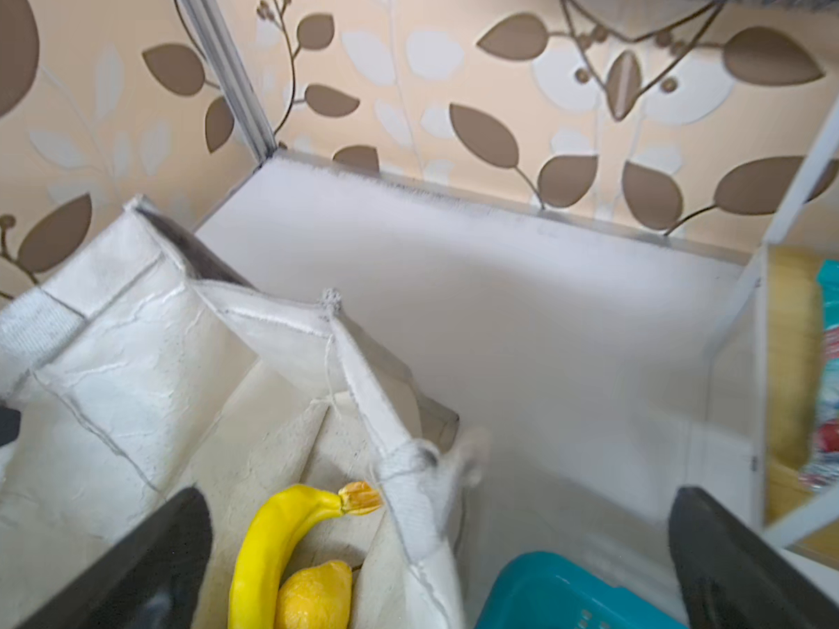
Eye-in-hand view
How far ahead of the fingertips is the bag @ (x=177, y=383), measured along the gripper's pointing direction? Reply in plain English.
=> 7.1 inches or so.
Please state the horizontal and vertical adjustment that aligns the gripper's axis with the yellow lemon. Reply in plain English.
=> Adjust 3.5 inches left and 10.7 inches down.
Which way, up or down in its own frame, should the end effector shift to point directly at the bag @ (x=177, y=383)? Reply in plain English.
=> It's down.
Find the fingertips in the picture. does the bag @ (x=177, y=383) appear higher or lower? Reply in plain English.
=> In the picture, the bag @ (x=177, y=383) appears higher than the fingertips.
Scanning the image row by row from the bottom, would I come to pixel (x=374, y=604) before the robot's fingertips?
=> Yes.
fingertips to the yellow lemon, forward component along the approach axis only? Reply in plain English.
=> 5.3 inches in the pointing direction.
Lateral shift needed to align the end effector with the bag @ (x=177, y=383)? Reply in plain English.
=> 6.8 inches left, roughly.
